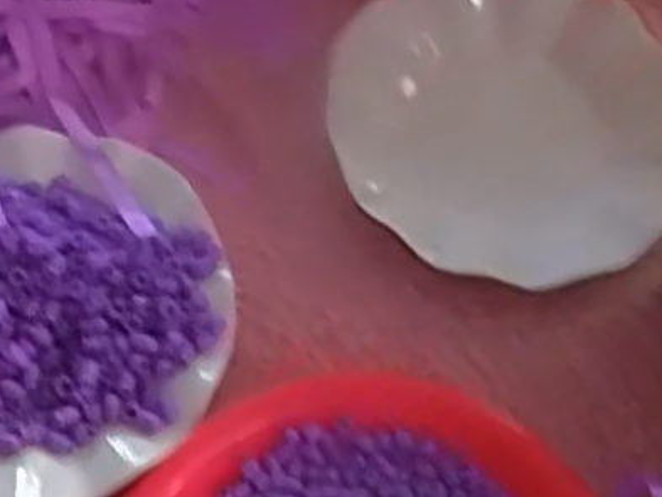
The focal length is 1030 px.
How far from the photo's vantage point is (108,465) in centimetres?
44.0

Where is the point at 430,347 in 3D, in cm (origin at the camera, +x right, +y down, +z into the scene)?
(4.8, 4.8, 50.1)

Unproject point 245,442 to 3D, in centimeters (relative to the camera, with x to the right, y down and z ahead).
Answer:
(-3.9, 8.7, 45.7)

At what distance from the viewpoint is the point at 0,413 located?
1.474ft

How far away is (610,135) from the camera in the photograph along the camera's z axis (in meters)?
0.559

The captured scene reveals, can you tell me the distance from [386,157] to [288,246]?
0.070 meters

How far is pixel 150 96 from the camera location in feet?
1.804

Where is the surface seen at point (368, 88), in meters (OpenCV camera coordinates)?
(0.020, -0.086, 0.560)

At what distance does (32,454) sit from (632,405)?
27.7cm

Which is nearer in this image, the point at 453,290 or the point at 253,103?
the point at 453,290

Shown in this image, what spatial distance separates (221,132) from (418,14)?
12.7 centimetres

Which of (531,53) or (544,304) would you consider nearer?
(544,304)

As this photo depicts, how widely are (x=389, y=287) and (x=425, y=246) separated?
0.089 ft

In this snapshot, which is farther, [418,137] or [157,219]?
[418,137]

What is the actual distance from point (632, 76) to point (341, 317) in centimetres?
21.3

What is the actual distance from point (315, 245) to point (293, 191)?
0.033m

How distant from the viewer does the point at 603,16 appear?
577 millimetres

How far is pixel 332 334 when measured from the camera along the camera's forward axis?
0.503 m

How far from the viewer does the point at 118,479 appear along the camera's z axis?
0.435m

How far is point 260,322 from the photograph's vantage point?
50.3cm

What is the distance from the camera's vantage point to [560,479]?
452 mm
